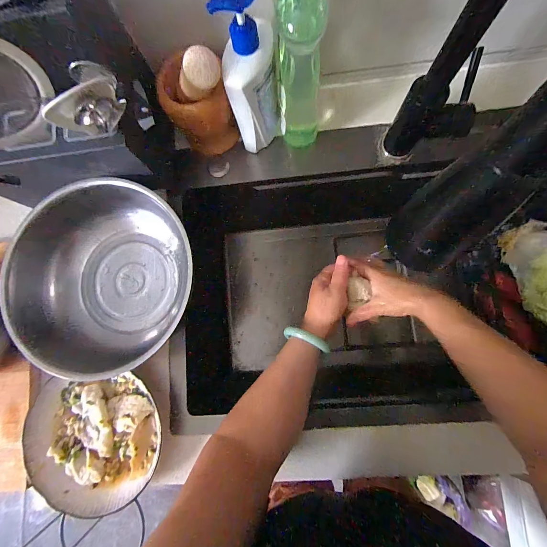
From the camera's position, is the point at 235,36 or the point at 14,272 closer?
the point at 235,36

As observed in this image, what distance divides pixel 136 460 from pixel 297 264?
0.440 metres

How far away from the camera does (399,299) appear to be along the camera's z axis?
36.9 centimetres

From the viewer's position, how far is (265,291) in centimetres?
62.1

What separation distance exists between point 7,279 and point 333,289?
0.436 metres

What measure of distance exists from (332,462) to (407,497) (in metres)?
0.092

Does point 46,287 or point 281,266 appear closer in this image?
point 46,287

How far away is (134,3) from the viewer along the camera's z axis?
1.017ft

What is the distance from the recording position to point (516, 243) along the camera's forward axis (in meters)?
0.478

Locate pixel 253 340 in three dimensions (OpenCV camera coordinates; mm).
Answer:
(-44, 149, 605)

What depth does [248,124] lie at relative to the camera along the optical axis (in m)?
0.373

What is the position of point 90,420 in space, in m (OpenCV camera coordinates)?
(-0.255, 0.205, 0.379)

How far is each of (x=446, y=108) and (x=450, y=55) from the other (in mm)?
63

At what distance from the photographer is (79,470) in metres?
0.367

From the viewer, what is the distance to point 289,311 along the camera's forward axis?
0.614m

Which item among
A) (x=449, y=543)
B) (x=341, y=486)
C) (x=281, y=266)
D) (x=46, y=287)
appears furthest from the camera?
(x=281, y=266)

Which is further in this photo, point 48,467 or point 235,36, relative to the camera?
point 48,467

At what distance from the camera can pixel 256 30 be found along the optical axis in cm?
29.3

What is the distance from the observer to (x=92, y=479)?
14.47 inches

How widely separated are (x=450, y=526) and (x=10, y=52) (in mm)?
638

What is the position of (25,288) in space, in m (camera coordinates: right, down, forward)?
(-0.337, 0.020, 0.370)

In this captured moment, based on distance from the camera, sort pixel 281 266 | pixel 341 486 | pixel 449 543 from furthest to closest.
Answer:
1. pixel 281 266
2. pixel 341 486
3. pixel 449 543

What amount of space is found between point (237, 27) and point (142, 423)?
49.2cm
